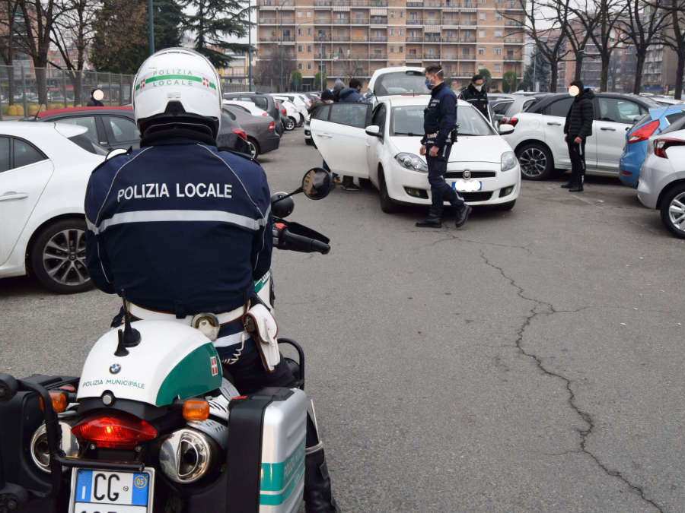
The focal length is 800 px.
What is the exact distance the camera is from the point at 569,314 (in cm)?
644

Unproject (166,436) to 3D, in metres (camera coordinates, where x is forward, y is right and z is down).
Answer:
(2.08, -0.46, 0.47)

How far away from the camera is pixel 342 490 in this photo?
3.55 meters

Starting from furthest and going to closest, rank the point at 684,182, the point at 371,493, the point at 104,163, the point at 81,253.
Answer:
1. the point at 684,182
2. the point at 81,253
3. the point at 371,493
4. the point at 104,163

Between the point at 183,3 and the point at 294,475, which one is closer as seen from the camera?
the point at 294,475

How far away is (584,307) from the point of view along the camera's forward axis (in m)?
6.63

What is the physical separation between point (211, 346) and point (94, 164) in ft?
16.8

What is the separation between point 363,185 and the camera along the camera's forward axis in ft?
49.2

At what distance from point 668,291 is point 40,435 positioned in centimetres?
625

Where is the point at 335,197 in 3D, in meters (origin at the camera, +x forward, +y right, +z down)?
(13.15, -0.12, -0.98)

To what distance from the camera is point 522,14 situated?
45.3 meters

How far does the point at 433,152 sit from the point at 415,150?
41.5 inches

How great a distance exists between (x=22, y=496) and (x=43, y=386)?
351 millimetres

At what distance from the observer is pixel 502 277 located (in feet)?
25.3

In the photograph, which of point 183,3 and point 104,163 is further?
point 183,3

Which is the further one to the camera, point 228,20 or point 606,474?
point 228,20

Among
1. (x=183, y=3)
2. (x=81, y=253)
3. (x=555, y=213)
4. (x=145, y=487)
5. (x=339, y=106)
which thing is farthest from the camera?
(x=183, y=3)

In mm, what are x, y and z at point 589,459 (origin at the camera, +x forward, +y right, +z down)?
(3907, 1200, 988)

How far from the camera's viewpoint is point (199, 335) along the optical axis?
227cm

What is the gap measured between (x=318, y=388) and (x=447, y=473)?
122cm

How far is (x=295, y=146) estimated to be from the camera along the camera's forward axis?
82.8ft

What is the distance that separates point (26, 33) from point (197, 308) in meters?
37.3

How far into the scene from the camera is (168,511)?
2.13m
